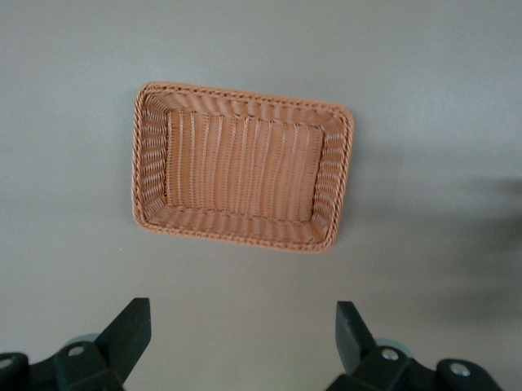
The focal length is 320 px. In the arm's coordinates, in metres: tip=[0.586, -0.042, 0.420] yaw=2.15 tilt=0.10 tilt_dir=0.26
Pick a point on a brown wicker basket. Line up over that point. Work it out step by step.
Brown wicker basket: at (243, 167)
Where the gripper would land: (265, 190)
Offset right in the image ≈ -0.039 m
Offset up in the image ≈ 0.043 m
Image right, in the arm's axes = (cos(yaw), sin(yaw)) = (cos(2.15), sin(2.15)) = (-0.547, 0.837)
Image up, in the arm's axes = (-sin(yaw), cos(yaw)) = (-0.837, -0.547)
Move = offset right × image right + offset up × image up = -0.039 × (-0.547, 0.837) + 0.043 × (-0.837, -0.547) = (-0.015, -0.056) m
New position = tip + move = (0.586, -0.042) + (-0.015, -0.056) = (0.571, -0.098) m
Length of the move = √((-0.015)² + (-0.056)²) = 0.058 m
Already lined up (within 0.02 m)? 0.058 ≥ 0.02, so no
